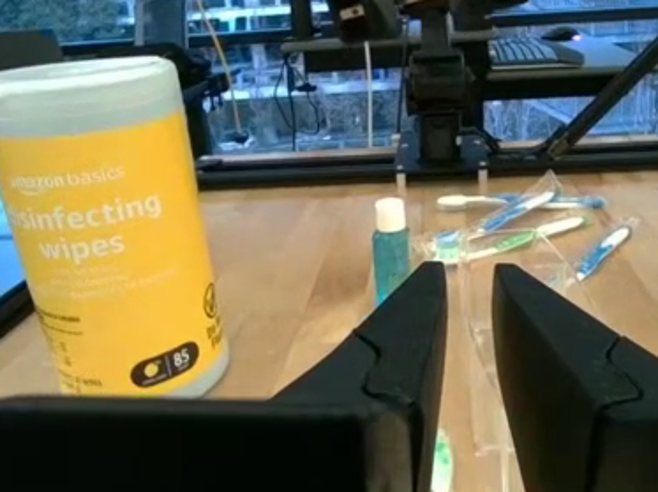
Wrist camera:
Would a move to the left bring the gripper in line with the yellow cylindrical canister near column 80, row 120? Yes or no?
Yes.

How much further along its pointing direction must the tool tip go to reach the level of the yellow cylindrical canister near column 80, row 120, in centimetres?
It's 18.7cm.

